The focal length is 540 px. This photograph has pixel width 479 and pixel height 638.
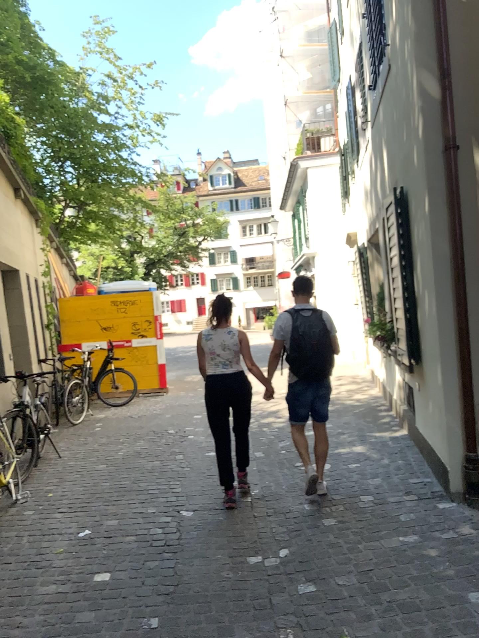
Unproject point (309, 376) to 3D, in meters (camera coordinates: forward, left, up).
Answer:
(4.13, -0.53, -0.46)

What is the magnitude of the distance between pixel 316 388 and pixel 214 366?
834 millimetres

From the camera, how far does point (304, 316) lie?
4.11 metres

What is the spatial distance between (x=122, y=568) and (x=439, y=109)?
3.62 m

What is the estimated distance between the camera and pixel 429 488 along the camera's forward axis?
411 cm

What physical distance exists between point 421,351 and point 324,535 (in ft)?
5.66

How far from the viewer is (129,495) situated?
4539 millimetres

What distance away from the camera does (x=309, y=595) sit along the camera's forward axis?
9.17ft

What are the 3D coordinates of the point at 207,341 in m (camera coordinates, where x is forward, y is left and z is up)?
(4.38, 0.27, -0.20)

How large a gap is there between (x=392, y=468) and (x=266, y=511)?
50.0 inches

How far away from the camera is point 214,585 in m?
2.97

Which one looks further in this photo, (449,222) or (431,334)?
(431,334)

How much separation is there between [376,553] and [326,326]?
1635 millimetres

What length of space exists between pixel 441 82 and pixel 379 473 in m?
3.08

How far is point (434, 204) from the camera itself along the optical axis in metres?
3.74

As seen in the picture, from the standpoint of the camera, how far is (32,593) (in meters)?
2.97

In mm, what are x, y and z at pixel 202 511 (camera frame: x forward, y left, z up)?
(4125, 296, -1494)

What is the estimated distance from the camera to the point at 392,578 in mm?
2869

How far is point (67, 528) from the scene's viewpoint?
12.8ft
